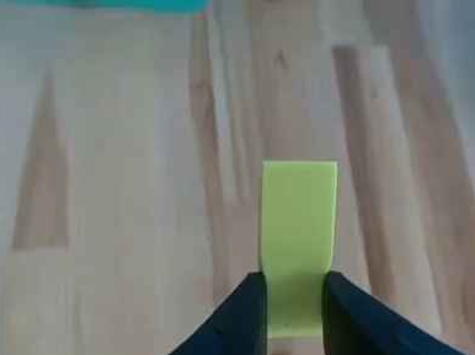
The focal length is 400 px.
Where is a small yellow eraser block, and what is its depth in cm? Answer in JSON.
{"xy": [298, 247], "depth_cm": 9.5}
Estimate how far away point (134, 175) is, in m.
0.24
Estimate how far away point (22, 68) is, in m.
0.25
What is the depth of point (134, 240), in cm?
23.5
